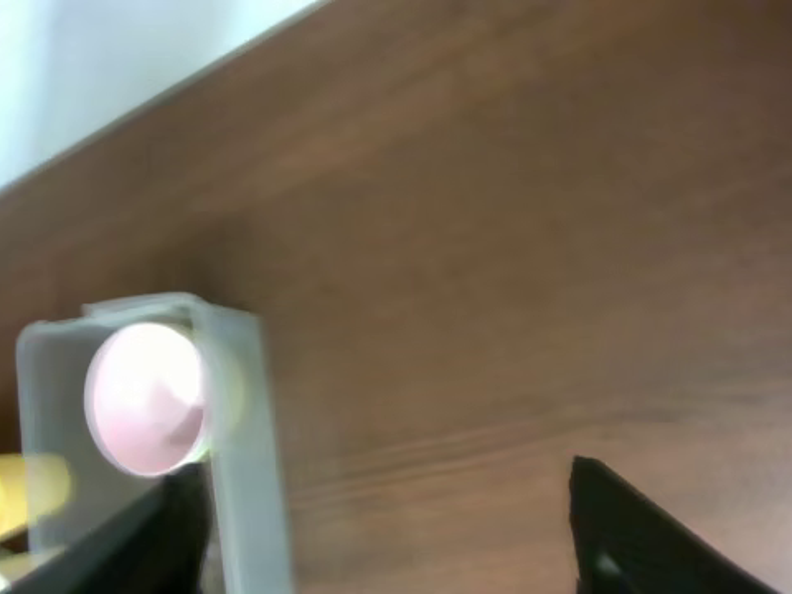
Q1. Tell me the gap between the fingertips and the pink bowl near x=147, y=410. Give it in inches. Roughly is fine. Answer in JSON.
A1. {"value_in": 15}

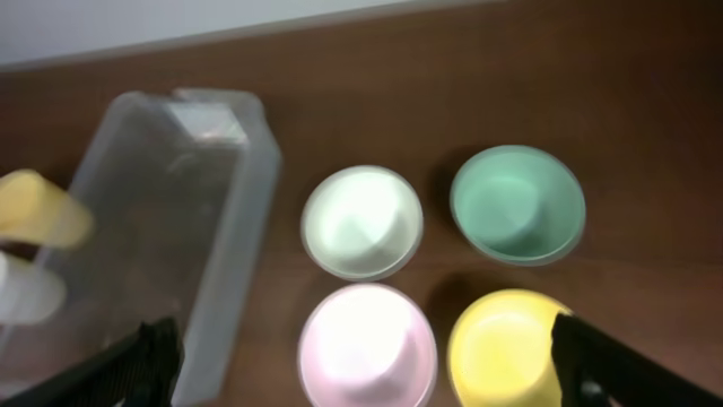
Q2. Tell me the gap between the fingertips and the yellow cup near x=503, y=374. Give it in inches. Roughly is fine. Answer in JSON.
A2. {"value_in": 12}

